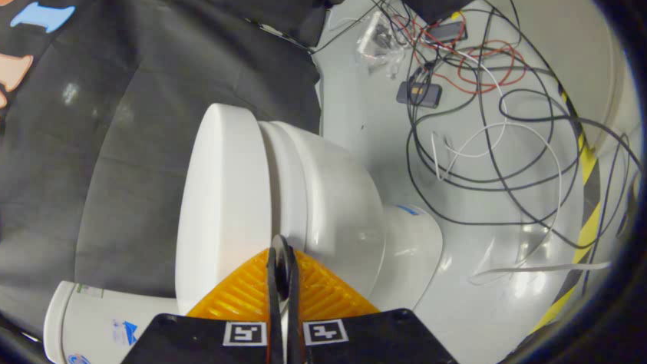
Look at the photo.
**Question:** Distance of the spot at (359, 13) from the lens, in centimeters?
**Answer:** That's 60.2 centimeters.

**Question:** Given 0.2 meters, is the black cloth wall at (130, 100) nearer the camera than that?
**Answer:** No

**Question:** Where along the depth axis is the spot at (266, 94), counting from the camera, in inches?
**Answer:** 29.9 inches, roughly.

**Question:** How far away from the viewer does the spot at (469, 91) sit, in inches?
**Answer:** 13.3 inches, roughly.

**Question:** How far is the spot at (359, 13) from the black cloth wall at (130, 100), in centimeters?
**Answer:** Estimated: 74.0 centimeters.

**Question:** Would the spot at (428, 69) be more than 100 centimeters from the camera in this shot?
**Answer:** No

